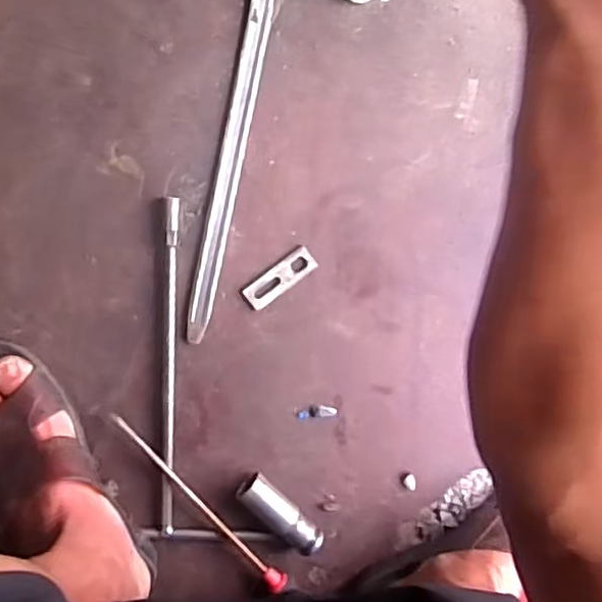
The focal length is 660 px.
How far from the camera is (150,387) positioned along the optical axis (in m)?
0.54

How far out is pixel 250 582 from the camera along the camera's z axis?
22.57 inches

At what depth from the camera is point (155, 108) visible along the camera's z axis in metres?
0.51

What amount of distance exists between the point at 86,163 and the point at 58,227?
0.184 ft

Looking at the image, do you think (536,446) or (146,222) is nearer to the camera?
(536,446)

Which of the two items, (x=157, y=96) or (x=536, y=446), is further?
(x=157, y=96)

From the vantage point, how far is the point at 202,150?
51.9 cm

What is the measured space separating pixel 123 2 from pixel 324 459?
401mm

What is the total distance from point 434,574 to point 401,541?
2.55 inches

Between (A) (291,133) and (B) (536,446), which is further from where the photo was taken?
(A) (291,133)

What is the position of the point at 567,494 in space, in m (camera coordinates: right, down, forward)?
(0.093, 0.067, 0.234)

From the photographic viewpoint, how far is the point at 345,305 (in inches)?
21.75

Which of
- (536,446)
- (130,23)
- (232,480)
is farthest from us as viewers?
(232,480)

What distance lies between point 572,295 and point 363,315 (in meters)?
0.35

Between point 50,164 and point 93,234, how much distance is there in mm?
63

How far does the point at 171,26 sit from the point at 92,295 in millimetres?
222

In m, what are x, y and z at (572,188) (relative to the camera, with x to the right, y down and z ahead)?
(0.079, -0.033, 0.192)

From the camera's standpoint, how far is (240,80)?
0.51 meters

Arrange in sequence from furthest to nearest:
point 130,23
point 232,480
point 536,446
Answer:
point 232,480, point 130,23, point 536,446

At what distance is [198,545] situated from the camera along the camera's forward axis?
0.58m

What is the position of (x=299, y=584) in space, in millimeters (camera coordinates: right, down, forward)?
(-2, 244, 576)

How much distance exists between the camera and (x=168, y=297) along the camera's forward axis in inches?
20.68

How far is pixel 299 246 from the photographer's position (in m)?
0.53
